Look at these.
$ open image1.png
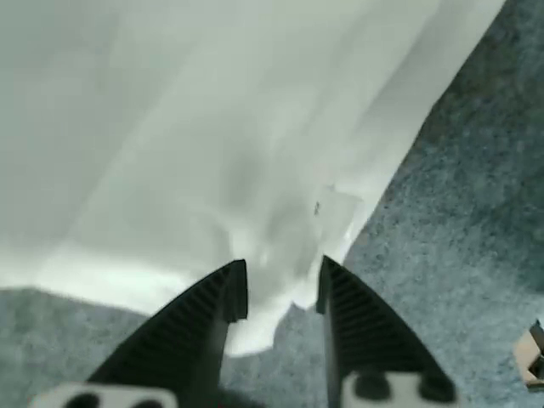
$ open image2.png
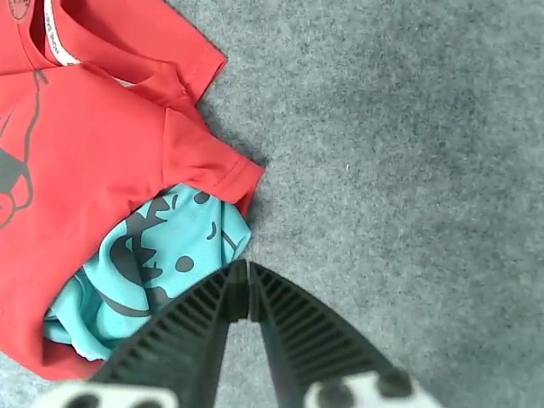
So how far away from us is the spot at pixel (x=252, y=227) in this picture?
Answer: 25.6 cm
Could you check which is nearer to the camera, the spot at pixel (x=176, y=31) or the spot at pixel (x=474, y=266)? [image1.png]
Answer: the spot at pixel (x=176, y=31)
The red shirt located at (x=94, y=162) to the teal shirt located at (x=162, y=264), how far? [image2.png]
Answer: 6.8 cm
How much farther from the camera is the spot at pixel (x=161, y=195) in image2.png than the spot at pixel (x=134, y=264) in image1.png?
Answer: 8.4 cm
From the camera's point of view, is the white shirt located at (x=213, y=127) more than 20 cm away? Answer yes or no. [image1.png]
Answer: no
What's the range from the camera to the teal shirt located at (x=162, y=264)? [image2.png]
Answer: 22.0 cm
